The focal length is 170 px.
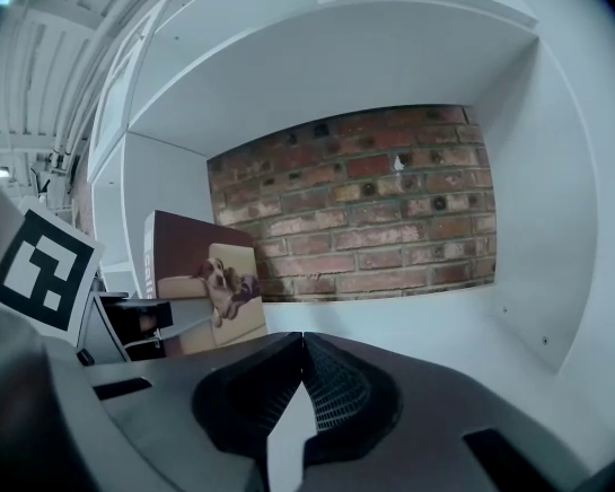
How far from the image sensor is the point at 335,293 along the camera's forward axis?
17.86 inches

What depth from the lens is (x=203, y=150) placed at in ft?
1.209

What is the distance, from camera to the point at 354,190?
40.5 cm

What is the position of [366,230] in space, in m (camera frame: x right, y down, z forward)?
(0.146, -0.038, 0.413)

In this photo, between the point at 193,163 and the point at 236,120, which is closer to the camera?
the point at 236,120

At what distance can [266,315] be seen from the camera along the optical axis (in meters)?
0.448

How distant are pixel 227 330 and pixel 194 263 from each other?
3.83 inches

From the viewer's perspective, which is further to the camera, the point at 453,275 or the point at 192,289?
the point at 453,275

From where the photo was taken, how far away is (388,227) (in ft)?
1.304

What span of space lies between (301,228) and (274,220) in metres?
0.082

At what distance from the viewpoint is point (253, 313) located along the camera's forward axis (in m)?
0.251

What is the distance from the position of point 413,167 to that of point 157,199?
0.572m

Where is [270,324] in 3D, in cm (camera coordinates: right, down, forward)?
(-10.3, 21.8, 44.2)

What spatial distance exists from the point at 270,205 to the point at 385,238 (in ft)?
1.043

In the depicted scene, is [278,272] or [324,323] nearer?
[324,323]

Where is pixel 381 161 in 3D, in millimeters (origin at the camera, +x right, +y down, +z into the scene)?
(182, -206, 379)

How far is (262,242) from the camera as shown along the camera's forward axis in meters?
0.489

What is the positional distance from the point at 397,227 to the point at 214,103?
0.461m

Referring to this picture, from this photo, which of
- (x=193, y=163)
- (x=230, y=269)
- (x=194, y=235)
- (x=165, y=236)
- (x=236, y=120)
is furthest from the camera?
(x=193, y=163)

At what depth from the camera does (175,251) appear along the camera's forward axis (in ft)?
0.517

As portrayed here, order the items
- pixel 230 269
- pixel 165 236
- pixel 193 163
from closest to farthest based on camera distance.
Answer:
1. pixel 165 236
2. pixel 230 269
3. pixel 193 163

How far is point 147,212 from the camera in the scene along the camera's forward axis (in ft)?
0.808

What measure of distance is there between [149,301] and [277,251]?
0.383 meters
